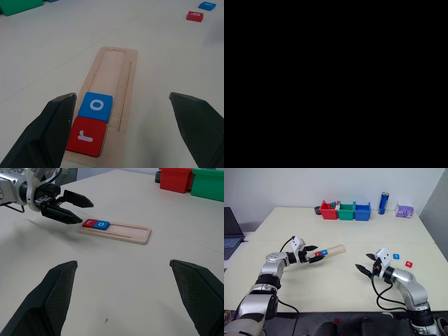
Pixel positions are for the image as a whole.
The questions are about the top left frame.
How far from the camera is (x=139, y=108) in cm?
15.4

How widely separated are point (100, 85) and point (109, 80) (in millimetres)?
13

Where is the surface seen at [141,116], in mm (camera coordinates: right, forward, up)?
(32, 148, -33)

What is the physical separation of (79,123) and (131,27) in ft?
0.769

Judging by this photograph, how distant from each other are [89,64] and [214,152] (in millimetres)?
177

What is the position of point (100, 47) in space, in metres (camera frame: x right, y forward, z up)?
(-0.020, 0.238, 0.066)

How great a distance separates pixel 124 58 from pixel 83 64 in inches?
2.50

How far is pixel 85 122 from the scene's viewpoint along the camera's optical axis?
12.6 cm

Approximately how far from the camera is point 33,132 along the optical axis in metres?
0.060

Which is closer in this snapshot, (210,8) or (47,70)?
(47,70)

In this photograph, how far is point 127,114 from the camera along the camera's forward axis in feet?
0.469

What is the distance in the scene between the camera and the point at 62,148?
74 millimetres

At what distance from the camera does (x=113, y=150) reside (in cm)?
11.7

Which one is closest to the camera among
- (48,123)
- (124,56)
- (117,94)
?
(48,123)

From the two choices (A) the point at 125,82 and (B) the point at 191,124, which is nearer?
(B) the point at 191,124

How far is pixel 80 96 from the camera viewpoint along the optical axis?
0.540 ft

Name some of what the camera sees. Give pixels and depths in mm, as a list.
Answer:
- blue block [206, 5]: 349 mm

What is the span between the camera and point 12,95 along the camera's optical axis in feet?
0.558
